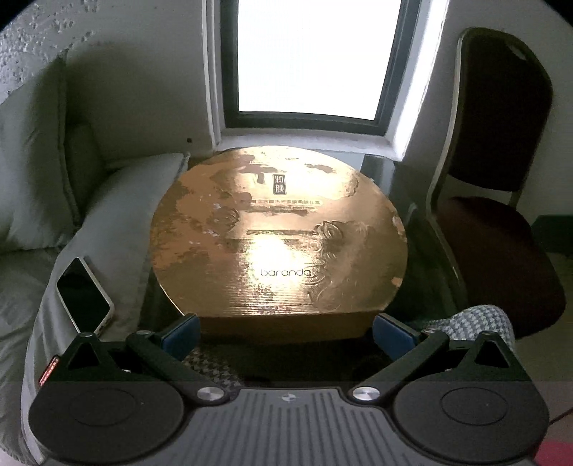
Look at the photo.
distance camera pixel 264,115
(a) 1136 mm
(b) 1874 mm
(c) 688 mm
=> (c) 688 mm
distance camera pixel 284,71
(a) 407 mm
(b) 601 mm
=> (b) 601 mm
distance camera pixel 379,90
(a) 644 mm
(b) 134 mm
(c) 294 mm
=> (a) 644 mm
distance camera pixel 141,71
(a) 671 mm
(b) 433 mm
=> (b) 433 mm
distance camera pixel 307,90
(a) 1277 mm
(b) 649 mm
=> (b) 649 mm
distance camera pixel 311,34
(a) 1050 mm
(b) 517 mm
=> (b) 517 mm
